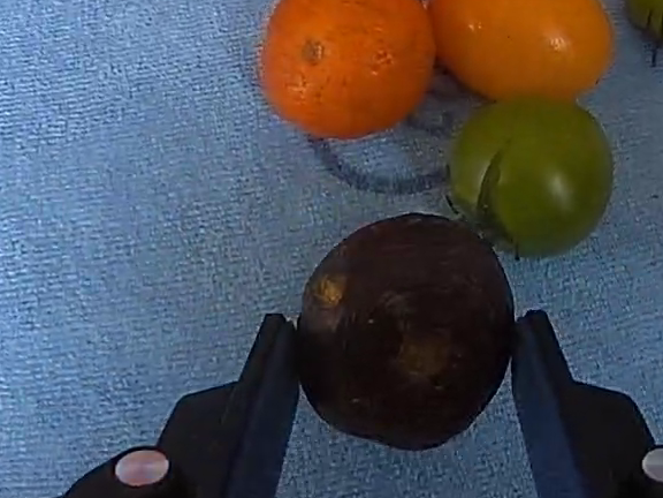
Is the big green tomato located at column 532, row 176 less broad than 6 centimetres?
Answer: yes
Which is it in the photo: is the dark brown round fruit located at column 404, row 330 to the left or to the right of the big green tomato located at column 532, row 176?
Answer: left
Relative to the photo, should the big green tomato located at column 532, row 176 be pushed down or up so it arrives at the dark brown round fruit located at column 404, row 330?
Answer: down
